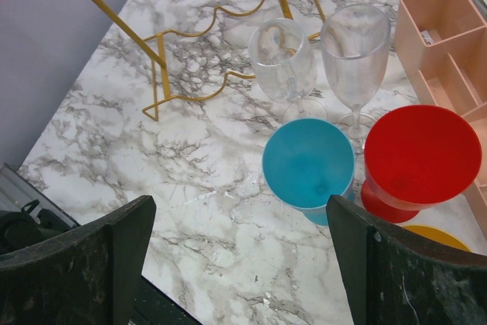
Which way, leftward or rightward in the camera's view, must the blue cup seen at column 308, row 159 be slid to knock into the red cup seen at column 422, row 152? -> rightward
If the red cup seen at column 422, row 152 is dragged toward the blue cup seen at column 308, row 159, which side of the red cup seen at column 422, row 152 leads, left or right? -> left
